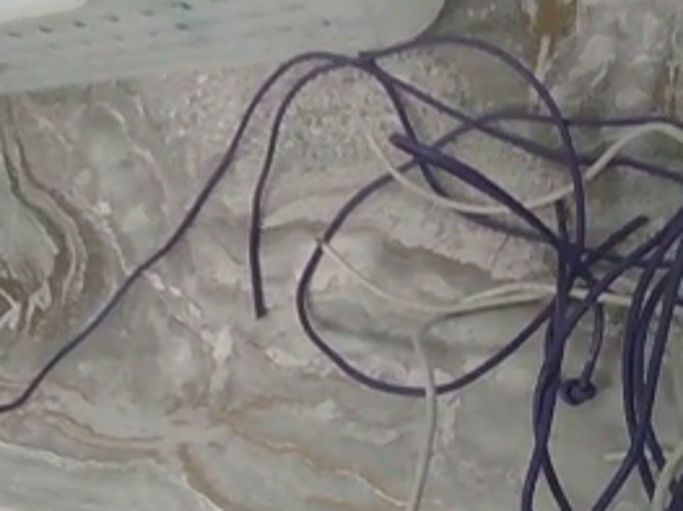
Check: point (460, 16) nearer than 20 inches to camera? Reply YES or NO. YES.
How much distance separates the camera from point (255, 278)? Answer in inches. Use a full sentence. Point (255, 278) lies at roughly 10.5 inches from the camera.
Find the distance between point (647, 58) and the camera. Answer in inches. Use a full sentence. Point (647, 58) lies at roughly 9.3 inches from the camera.
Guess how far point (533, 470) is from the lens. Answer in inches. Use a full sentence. In camera coordinates, point (533, 470) has a depth of 8.5 inches.
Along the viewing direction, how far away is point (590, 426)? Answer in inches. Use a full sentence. Point (590, 426) appears at a camera distance of 8.5 inches.
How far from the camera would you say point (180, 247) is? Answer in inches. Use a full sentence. The estimated depth of point (180, 247) from the camera is 11.1 inches.
